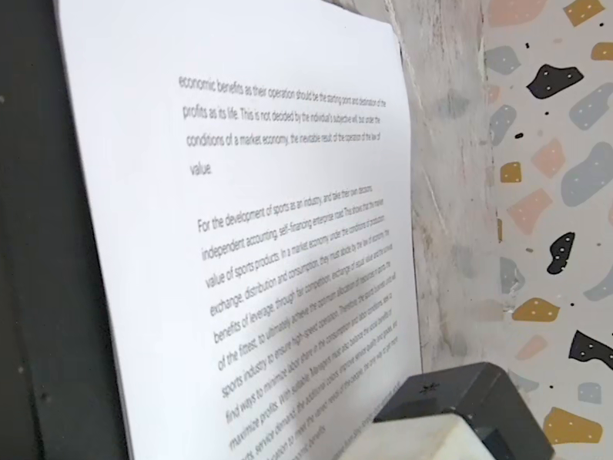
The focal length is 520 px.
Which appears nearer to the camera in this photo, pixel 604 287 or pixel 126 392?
pixel 126 392

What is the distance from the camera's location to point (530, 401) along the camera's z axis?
2.272 ft

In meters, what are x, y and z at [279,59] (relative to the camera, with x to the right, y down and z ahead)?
(-0.011, -0.050, 0.176)

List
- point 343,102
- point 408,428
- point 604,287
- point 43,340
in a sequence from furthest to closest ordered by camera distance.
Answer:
1. point 604,287
2. point 343,102
3. point 408,428
4. point 43,340

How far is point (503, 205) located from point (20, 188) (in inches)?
26.24

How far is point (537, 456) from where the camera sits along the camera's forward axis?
6.18 inches

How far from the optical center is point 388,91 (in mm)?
287

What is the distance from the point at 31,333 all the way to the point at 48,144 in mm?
32

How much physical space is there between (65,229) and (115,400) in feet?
0.108

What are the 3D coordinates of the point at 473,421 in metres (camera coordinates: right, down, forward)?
(0.038, 0.044, 0.143)

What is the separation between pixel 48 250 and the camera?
82mm

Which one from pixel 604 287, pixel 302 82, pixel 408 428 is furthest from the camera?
pixel 604 287

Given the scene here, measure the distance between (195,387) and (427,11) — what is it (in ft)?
1.110

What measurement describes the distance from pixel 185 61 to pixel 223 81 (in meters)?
0.017

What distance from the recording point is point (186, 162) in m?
0.122

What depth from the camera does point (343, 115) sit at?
22.6cm

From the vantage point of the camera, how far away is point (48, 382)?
7.9 centimetres

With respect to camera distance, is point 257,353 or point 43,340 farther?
point 257,353

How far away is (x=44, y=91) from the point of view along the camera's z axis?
0.277ft

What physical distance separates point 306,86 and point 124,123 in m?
0.101

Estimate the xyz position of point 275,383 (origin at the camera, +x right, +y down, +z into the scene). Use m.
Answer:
(-0.010, 0.042, 0.153)

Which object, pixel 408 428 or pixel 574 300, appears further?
pixel 574 300

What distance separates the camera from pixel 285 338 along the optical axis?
0.162 metres
